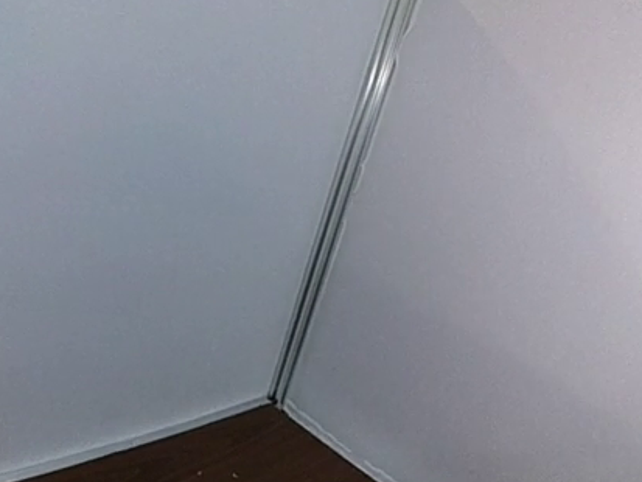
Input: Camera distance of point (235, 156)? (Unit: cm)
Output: 77.6 centimetres
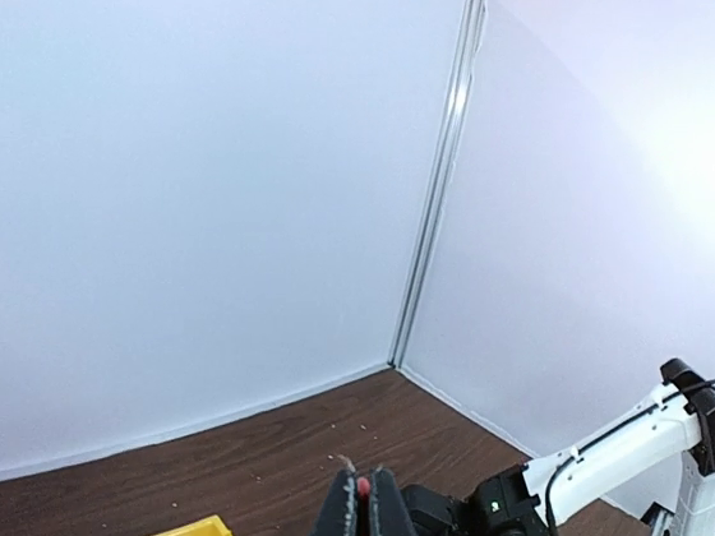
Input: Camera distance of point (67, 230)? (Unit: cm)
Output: 47.2 centimetres
